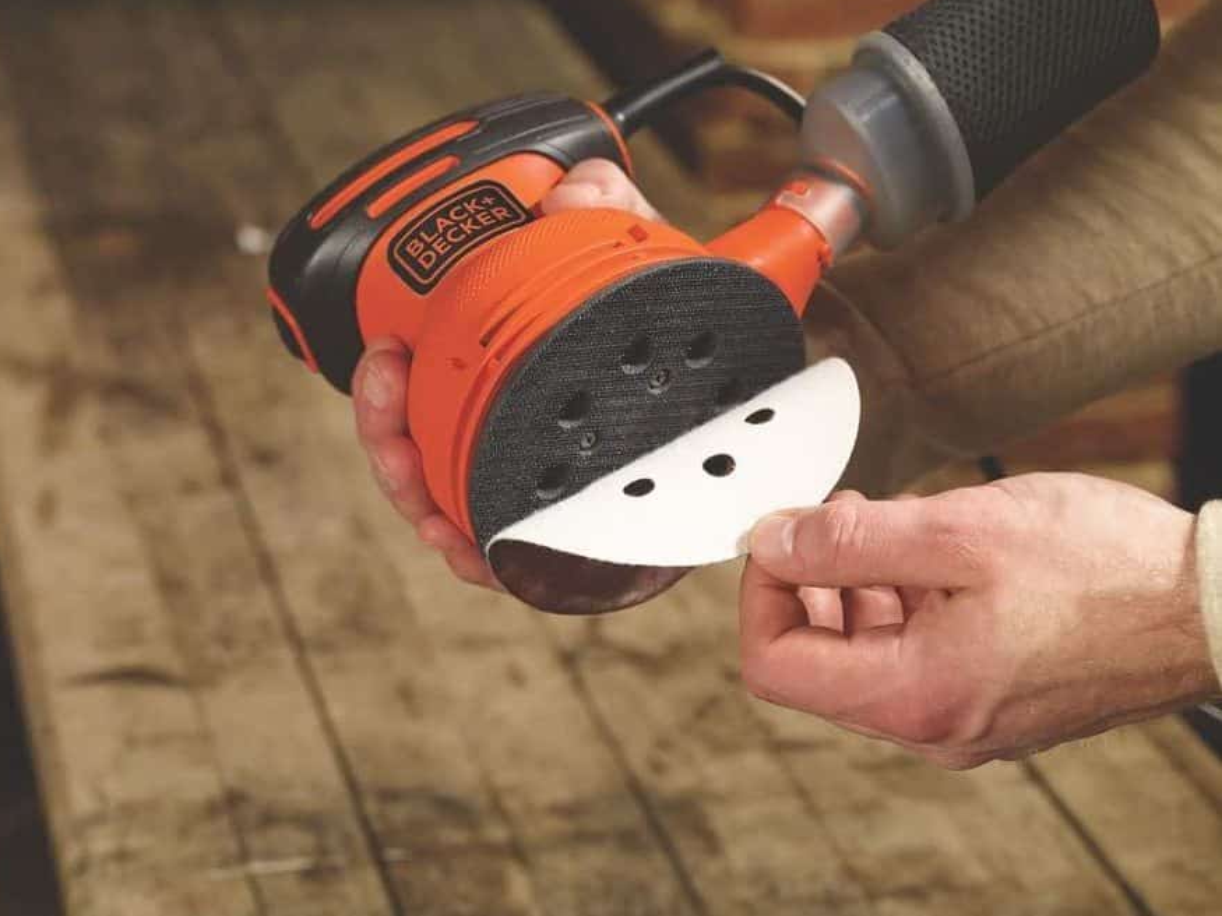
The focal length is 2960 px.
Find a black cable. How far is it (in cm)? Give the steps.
Position in the image: (694, 84)
Edges: (604, 105), (798, 92)
Size in the image = √((798 − 604)² + (105 − 92)²) = 194 px
Actual size ≈ 6.7 cm
Distance = focal length × actual size / size in the image = 2960 × 6.7 / 194 = 102.2 cm
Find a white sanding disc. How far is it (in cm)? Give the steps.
Position in the image: (711, 479)
Edges: (490, 560), (859, 409)
Size in the image = √((859 − 490)² + (560 − 409)²) = 399 px
Actual size ≈ 12.1 cm
Distance = focal length × actual size / size in the image = 2960 × 12.1 / 399 = 89.8 cm
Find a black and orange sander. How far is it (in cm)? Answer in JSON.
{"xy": [661, 324], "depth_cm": 88.6}
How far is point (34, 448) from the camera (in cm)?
133.0
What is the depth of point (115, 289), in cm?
149.3
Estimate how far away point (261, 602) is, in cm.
122.6
